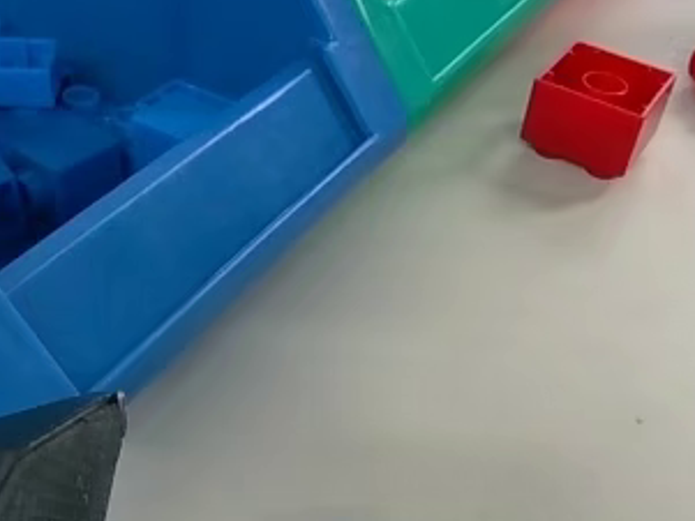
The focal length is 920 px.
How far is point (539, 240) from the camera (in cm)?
23.3
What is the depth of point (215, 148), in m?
0.167
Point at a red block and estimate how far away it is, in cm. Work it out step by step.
Pixel: (596, 104)
Edge pixels: (533, 85), (651, 131)
Apparent span = sqrt((651 - 533)^2 + (131 - 85)^2) = 127 px
Real span ≈ 3.4 cm
Depth = focal length * real span / apparent span = 920 * 3.4 / 127 = 24.6 cm
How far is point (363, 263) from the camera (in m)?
0.220
